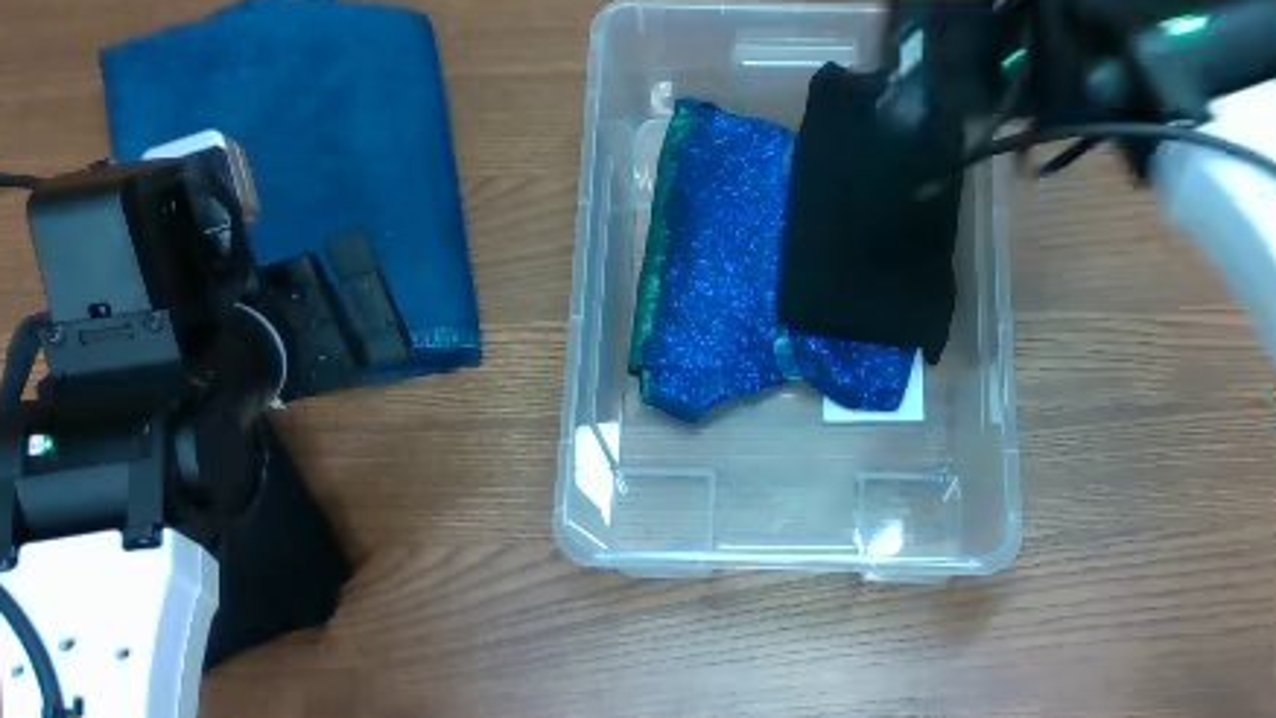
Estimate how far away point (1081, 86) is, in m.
0.531
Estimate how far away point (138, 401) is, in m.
0.470
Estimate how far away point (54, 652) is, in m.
0.432
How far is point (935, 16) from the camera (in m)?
0.679
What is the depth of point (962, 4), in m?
0.678
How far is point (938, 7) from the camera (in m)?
0.675
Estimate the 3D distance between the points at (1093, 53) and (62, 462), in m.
0.410
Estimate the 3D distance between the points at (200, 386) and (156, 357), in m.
0.025
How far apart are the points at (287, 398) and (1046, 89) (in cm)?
39.0
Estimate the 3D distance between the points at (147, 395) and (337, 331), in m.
0.168
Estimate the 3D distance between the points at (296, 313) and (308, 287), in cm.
1.4
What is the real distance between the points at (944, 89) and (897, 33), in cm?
3.9
